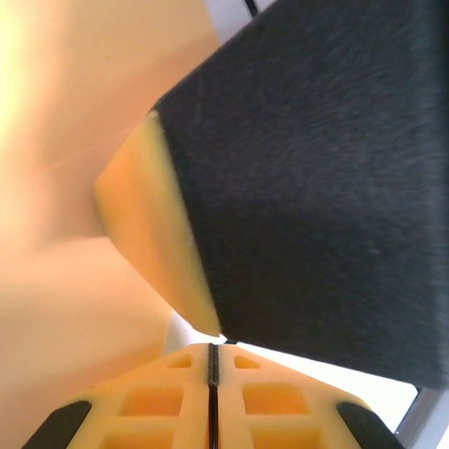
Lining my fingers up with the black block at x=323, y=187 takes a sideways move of 1.2 centimetres right.
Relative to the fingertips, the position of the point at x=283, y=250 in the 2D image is higher.
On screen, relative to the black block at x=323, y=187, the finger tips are lower.
